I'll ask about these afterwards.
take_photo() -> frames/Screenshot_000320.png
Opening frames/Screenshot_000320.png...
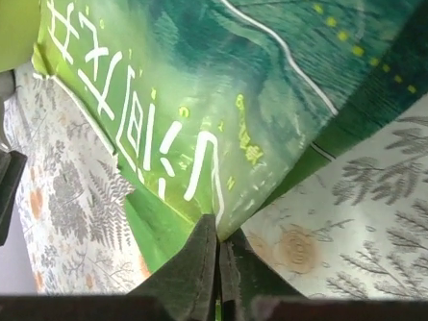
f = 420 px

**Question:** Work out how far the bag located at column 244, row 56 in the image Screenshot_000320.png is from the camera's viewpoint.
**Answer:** 140 mm

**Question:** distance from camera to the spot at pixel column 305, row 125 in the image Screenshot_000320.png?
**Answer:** 125 mm

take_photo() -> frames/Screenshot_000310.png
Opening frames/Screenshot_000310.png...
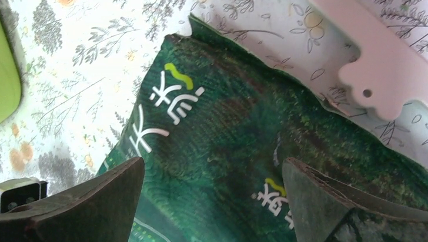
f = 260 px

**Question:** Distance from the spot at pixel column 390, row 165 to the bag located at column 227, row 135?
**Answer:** 104 mm

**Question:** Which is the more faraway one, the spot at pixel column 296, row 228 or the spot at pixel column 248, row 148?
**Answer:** The spot at pixel column 248, row 148

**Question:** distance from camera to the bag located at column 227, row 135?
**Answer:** 168 mm

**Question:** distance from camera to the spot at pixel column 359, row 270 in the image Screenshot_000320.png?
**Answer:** 206 mm

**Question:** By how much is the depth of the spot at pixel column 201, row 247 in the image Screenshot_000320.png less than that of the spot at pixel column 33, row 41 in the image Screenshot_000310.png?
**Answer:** 222 mm

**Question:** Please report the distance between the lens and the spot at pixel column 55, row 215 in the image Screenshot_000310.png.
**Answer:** 67 mm

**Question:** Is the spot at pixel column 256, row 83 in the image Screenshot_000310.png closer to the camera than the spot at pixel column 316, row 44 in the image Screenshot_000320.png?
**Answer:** No

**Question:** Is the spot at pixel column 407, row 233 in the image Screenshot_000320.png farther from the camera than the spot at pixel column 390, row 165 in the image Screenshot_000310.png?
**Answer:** Yes

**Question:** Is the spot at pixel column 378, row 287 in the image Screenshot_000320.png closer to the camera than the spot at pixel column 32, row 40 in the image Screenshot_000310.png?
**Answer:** Yes

